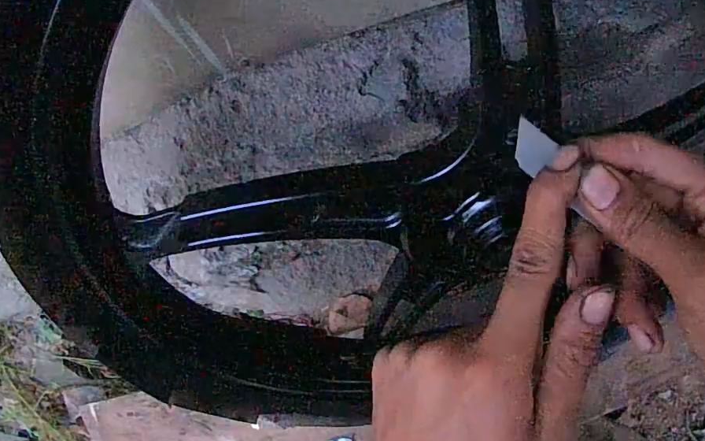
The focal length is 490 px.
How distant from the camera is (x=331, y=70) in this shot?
303 mm

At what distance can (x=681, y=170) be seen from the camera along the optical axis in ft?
0.526

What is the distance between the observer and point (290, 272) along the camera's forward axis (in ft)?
1.659

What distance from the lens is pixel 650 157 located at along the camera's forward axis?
0.550 feet

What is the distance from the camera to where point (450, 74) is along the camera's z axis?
302 mm

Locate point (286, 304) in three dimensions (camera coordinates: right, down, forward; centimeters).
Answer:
(-8.1, 9.8, 56.2)

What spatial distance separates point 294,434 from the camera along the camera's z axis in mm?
534

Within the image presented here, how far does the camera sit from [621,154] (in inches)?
6.86

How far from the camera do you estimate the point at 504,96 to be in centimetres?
30.3

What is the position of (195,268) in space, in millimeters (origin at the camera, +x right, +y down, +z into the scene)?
(-156, 48, 455)

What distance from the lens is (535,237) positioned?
178 millimetres
